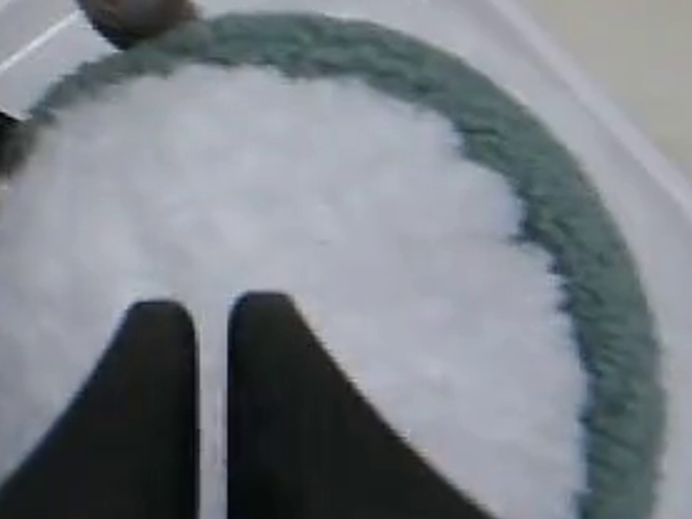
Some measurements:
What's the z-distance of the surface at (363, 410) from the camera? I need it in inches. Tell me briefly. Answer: In this image, the depth of the surface at (363, 410) is roughly 3.8 inches.
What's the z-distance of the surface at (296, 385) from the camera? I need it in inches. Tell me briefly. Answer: In this image, the depth of the surface at (296, 385) is roughly 3.9 inches.
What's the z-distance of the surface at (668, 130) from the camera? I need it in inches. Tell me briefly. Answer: In this image, the depth of the surface at (668, 130) is roughly 14.9 inches.
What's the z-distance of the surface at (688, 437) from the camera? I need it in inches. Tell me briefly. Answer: In this image, the depth of the surface at (688, 437) is roughly 14.1 inches.
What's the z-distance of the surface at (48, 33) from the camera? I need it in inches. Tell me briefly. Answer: In this image, the depth of the surface at (48, 33) is roughly 14.9 inches.
